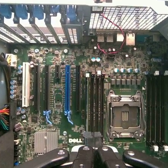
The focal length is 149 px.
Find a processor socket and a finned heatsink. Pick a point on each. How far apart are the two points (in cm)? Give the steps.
Processor socket: at (125, 115), depth: about 30.2 cm
Finned heatsink: at (46, 141), depth: about 29.3 cm
Offset in the image plane: about 16.7 cm
Depth offset = 30.2 - 29.3 = 0.9 cm
Total distance = sqrt(offset in the image plane^2 + depth offset^2) = sqrt(16.7^2 + 0.9^2) = 16.7 cm
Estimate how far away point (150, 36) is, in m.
0.298
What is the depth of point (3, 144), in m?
0.238
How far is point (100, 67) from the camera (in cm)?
30.5
